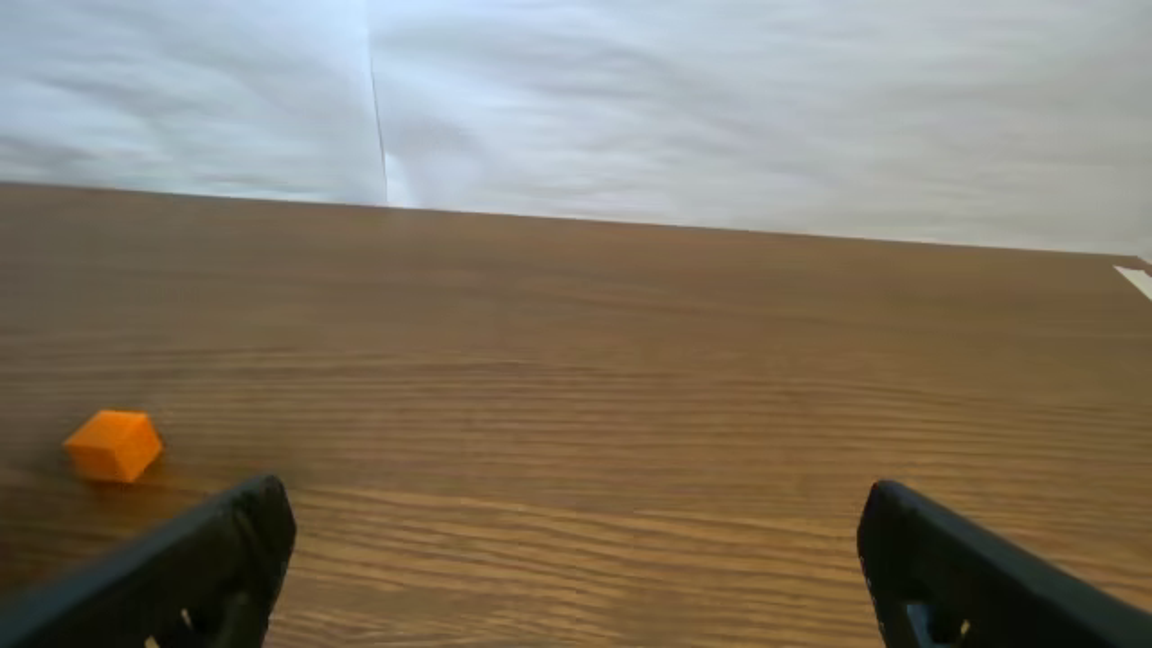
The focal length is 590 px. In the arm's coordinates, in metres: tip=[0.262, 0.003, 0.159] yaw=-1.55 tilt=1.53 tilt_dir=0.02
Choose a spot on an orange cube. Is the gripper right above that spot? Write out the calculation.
Orange cube: pixel (114, 447)
Spot straight below the gripper: below the image
Offset right in the image: about -0.238 m
Offset up in the image: about 0.156 m
Image right, in the arm's axes = (cos(yaw), sin(yaw)) = (cos(-1.55), sin(-1.55)) = (0.021, -1.000)
Image up, in the arm's axes = (-sin(yaw), cos(yaw)) = (1.000, 0.021)
Move = offset right * image right + offset up * image up = -0.238 * (0.021, -1.000) + 0.156 * (1.000, 0.021) = (0.151, 0.241) m
Goal = tip + move = (0.262, 0.003) + (0.151, 0.241) = (0.413, 0.244) m
Length of the move = sqrt(0.151^2 + 0.241^2) = 0.284 m
Lined up (within 0.02 m)? 0.284 >= 0.02, so no
